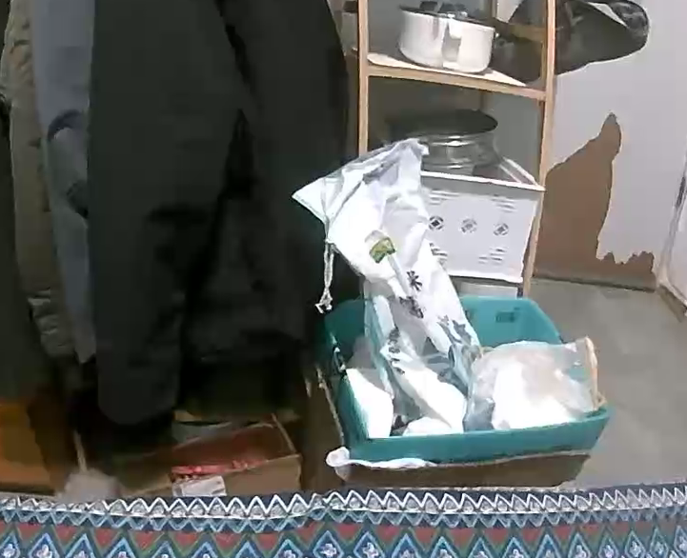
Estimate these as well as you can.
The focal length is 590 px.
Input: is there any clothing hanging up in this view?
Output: Yes, on the left.
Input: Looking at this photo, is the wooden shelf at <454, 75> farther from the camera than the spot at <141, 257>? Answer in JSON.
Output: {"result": true}
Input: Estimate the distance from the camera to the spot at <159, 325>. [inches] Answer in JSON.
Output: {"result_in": 24.6}
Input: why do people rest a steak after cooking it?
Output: Resting lets the juices settle back into the meat so less runs out when it's cut.
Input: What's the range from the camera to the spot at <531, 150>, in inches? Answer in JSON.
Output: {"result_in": 39.2}
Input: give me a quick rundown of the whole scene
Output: It's a cluttered indoor storage corner with dark clothes hanging on the left and a wooden rack holding metal cookware behind. A teal bin on the floor holds white bags, one of them tall with dark printed characters. Patterned fabric runs along the bottom edge, and the wall at the back right has a brown patch.
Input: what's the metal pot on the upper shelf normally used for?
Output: It's normally used for cooking food on a stove, like soups or stews.
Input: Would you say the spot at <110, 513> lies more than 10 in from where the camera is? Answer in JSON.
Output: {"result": true}
